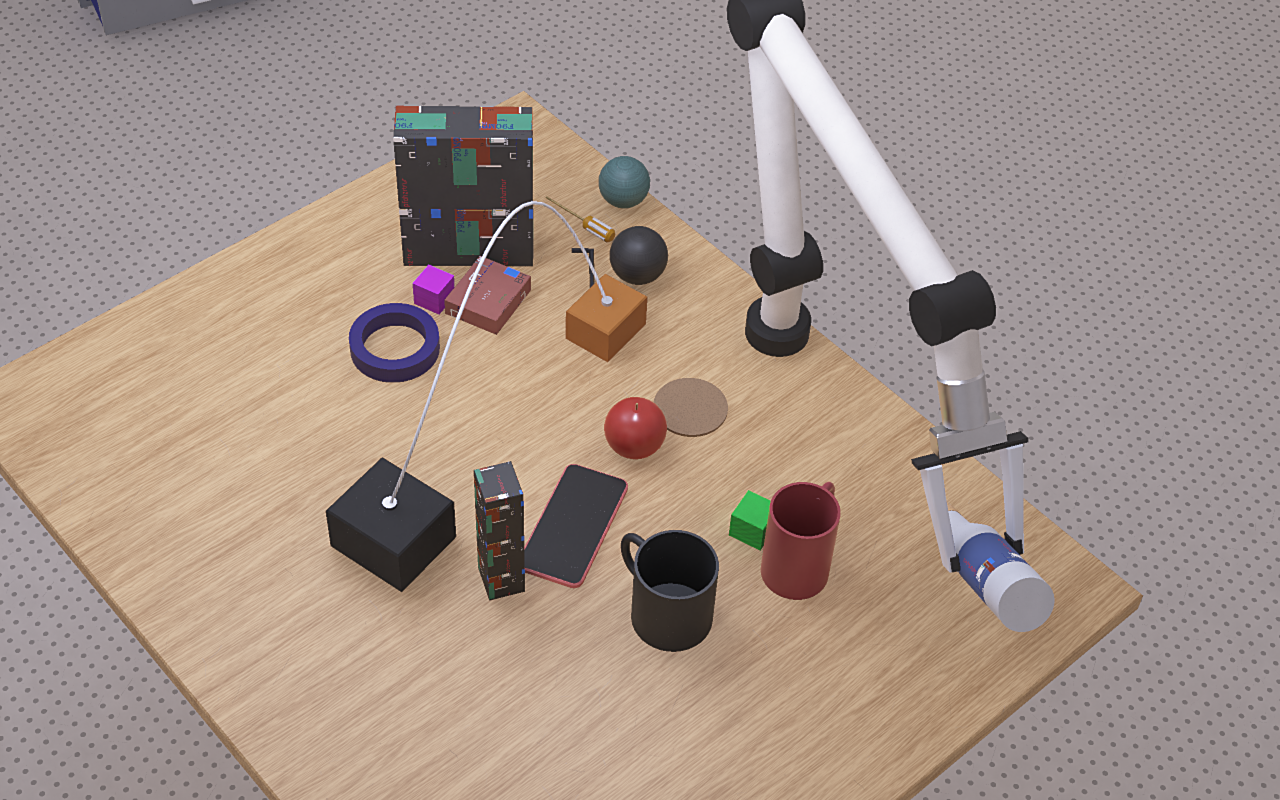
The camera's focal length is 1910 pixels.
the box @ <464, 184> depth from viewpoint	228 cm
range pixel <609, 347> to the block @ <750, 520>	30 cm
depth of the block @ <750, 520>	210 cm
the ball @ <624, 182> depth (from camera)	241 cm
depth to pixel <251, 180>	355 cm
farther from camera (pixel <943, 391> vs pixel <610, 182>)	pixel <610, 182>
